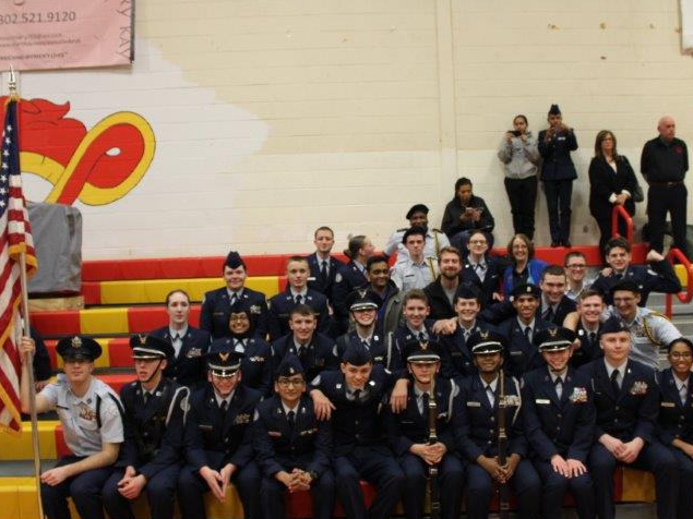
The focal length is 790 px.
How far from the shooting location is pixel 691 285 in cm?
767

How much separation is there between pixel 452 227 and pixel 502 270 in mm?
2382

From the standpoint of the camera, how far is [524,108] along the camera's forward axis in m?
10.4

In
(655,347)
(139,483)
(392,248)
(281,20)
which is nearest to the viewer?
(139,483)

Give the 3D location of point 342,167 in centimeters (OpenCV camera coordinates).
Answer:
(-6, -122, 1044)

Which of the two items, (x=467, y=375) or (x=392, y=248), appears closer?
(x=467, y=375)

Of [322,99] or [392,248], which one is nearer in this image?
[392,248]

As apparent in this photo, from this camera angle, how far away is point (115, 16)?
1031cm

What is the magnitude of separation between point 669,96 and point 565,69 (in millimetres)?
1443

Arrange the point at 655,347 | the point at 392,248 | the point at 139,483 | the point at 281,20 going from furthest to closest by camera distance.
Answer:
the point at 281,20, the point at 392,248, the point at 655,347, the point at 139,483

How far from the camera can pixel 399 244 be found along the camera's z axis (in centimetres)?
791

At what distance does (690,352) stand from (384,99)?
19.2ft

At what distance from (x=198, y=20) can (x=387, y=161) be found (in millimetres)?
3105

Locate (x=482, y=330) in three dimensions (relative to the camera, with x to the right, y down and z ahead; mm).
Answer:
(1044, 547, 6018)

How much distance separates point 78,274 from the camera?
27.5 ft

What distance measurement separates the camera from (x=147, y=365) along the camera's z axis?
546cm

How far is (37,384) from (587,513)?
4270 mm

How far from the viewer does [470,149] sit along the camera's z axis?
10436mm

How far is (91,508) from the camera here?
5205mm

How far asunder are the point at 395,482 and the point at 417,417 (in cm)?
51

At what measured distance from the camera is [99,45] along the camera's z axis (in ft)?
33.9

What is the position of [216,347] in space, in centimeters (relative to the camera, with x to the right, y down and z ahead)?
(-100, 68, 609)

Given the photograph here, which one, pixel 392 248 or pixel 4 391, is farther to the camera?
pixel 392 248
